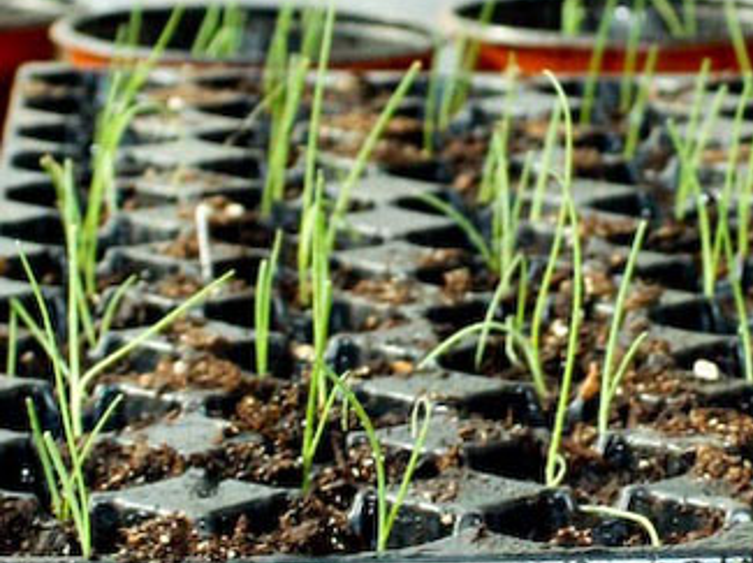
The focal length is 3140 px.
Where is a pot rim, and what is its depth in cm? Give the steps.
Location: (344, 22)
Endpoints: (52, 31), (432, 31)
Size in pixels = 432 - 52 = 380 px
True size ≈ 17.0 cm
Depth = focal length · true size / size in pixels = 3140 · 17.0 / 380 = 140.5 cm
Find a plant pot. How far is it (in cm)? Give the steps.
Location: (246, 49)
Endpoints: (52, 35), (432, 45)
Size in pixels = √((432 - 52)² + (45 - 35)²) = 380 px
True size ≈ 16.9 cm
Depth = focal length · true size / size in pixels = 3140 · 16.9 / 380 = 139.6 cm
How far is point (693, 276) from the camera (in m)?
1.08
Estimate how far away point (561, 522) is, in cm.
91.8
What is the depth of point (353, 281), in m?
1.07
